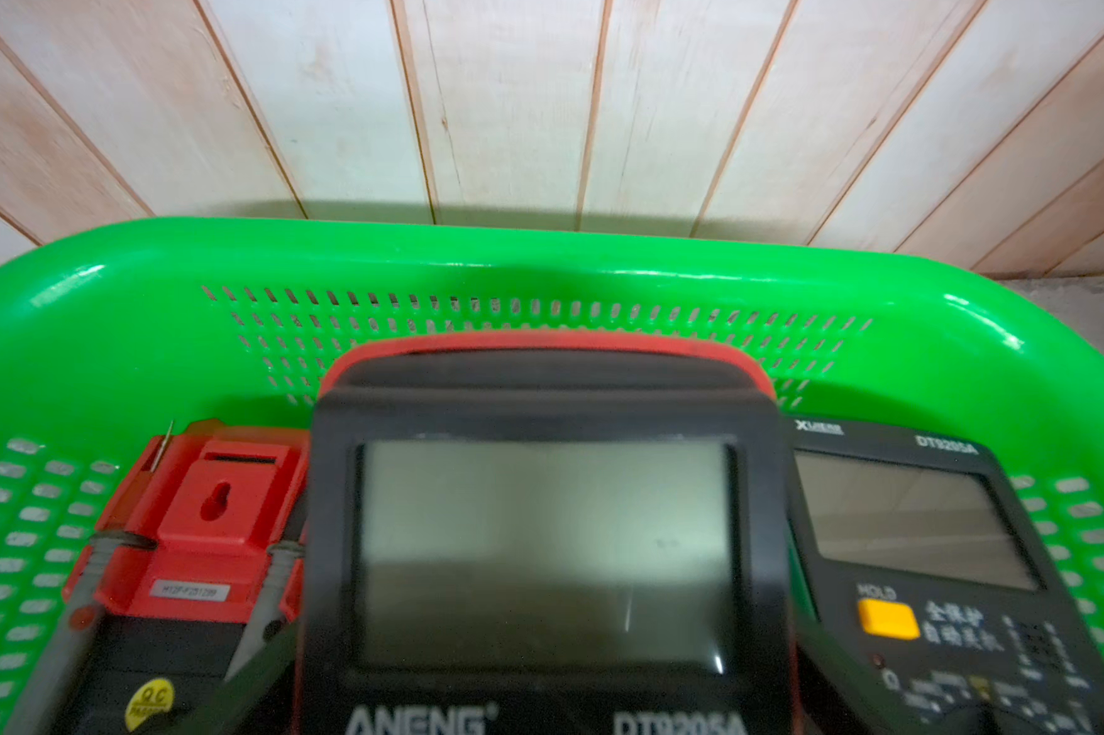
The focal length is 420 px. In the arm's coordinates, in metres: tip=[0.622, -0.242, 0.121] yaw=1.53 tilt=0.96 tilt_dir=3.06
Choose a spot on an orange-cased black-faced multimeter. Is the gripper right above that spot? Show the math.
Orange-cased black-faced multimeter: at (546, 563)
Spot straight below the gripper: (546, 605)
Offset right in the image ≈ -0.002 m
Offset up in the image ≈ 0.005 m
Image right, in the arm's axes = (cos(yaw), sin(yaw)) = (cos(1.53), sin(1.53)) = (0.041, 0.999)
Image up, in the arm's axes = (-sin(yaw), cos(yaw)) = (-0.999, 0.041)
Move = offset right × image right + offset up × image up = -0.002 × (0.041, 0.999) + 0.005 × (-0.999, 0.041) = (-0.005, -0.002) m
New position = tip + move = (0.622, -0.242) + (-0.005, -0.002) = (0.617, -0.244) m
Length of the move = √((-0.005)² + (-0.002)²) = 0.005 m
Lined up (within 0.02 m)? 0.005 < 0.02, so yes
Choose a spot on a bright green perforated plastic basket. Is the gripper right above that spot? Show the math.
Bright green perforated plastic basket: at (156, 322)
Spot straight below the gripper: (546, 605)
Offset right in the image ≈ -0.134 m
Offset up in the image ≈ 0.082 m
Image right, in the arm's axes = (cos(yaw), sin(yaw)) = (cos(1.53), sin(1.53)) = (0.041, 0.999)
Image up, in the arm's axes = (-sin(yaw), cos(yaw)) = (-0.999, 0.041)
Move = offset right × image right + offset up × image up = -0.134 × (0.041, 0.999) + 0.082 × (-0.999, 0.041) = (-0.087, -0.131) m
New position = tip + move = (0.622, -0.242) + (-0.087, -0.131) = (0.535, -0.373) m
Length of the move = √((-0.087)² + (-0.131)²) = 0.157 m
Lined up (within 0.02 m)? 0.157 ≥ 0.02, so no
